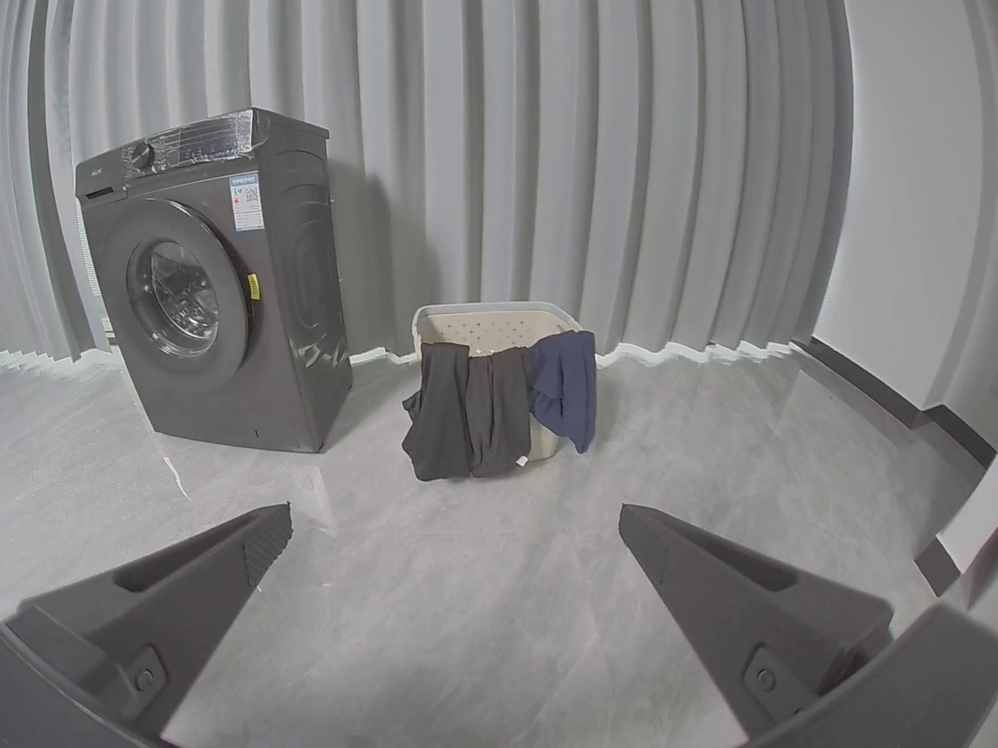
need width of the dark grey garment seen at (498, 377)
131 mm.

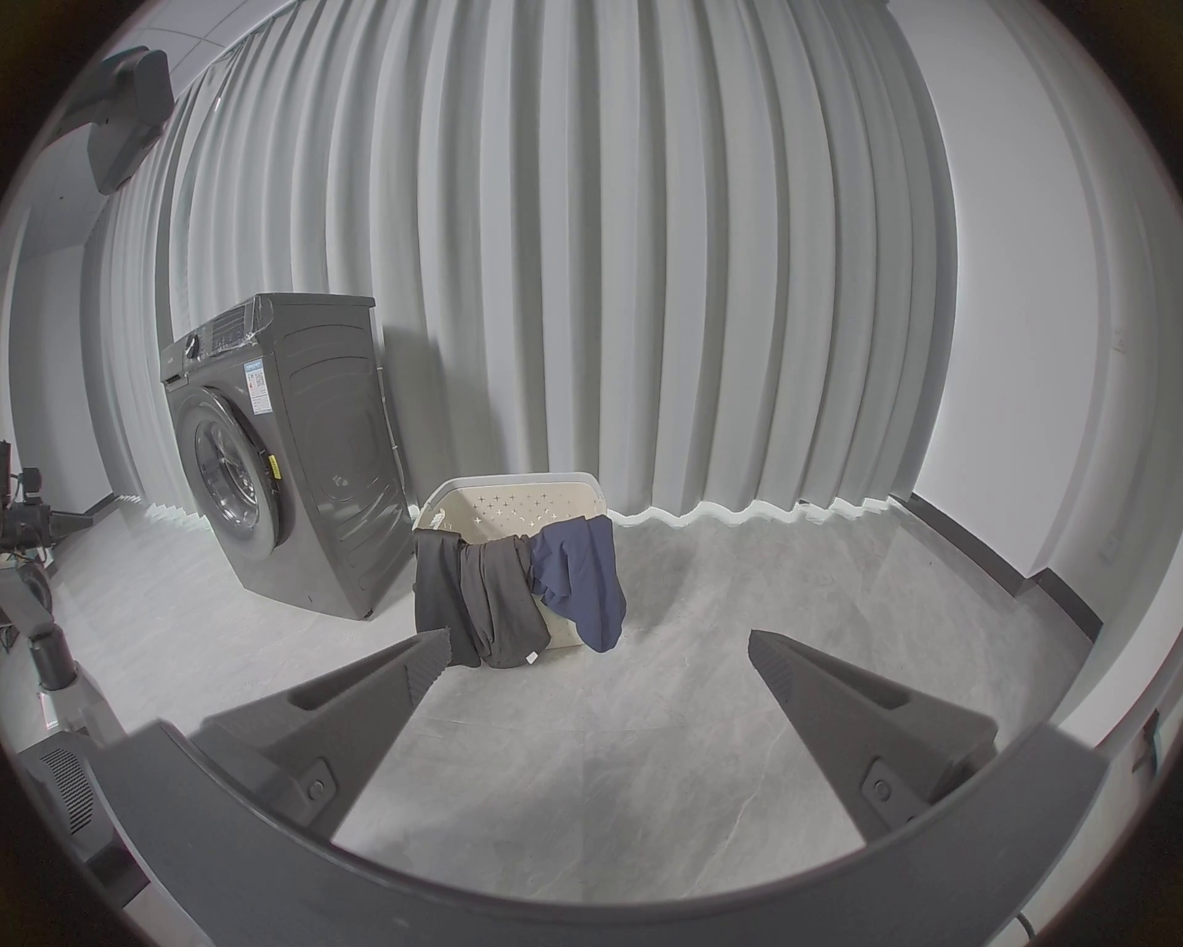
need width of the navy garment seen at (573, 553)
150 mm.

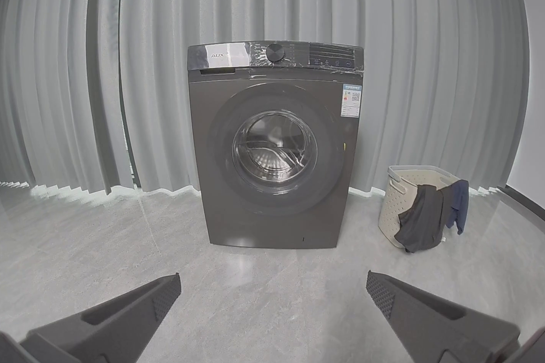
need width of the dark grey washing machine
576 mm.

